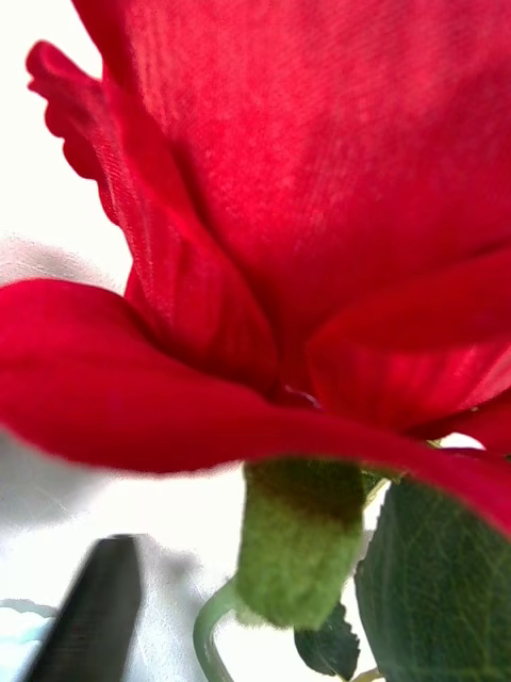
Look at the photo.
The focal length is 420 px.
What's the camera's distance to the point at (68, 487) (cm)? 9.8 cm
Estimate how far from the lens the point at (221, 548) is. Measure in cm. 10.2 cm
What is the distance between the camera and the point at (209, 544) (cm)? 10.2 cm
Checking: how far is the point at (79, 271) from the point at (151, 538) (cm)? 6.5 cm
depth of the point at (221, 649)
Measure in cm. 10.9 cm
